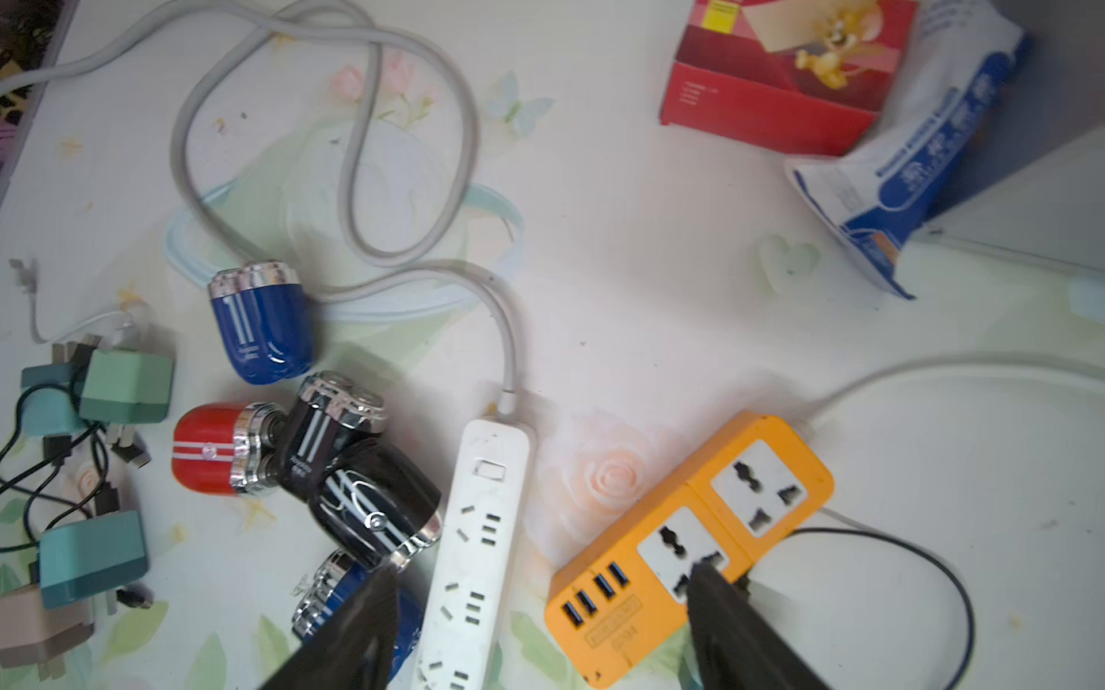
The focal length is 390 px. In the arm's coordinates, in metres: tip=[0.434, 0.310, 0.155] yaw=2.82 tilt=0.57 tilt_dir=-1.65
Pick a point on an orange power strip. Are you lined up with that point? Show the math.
Orange power strip: at (746, 490)
Going straight down, the gripper lands at: (580, 469)
Error right in the picture: about 0.088 m
Error up in the picture: about -0.001 m
Picture right, in the arm's axes = (cos(yaw), sin(yaw)) = (cos(2.82), sin(2.82)) = (-0.949, 0.316)
Picture up, in the arm's axes = (-sin(yaw), cos(yaw)) = (-0.316, -0.949)
Move = error right * picture right + error up * picture up = 0.088 * (-0.949, 0.316) + (-0.001) * (-0.316, -0.949) = (-0.083, 0.029) m
New position = tip + move = (0.434, 0.310) + (-0.083, 0.029) = (0.351, 0.339) m
Length of the move = sqrt((-0.083)^2 + 0.029^2) = 0.088 m
Lined up (within 0.02 m)? 0.088 >= 0.02, so no
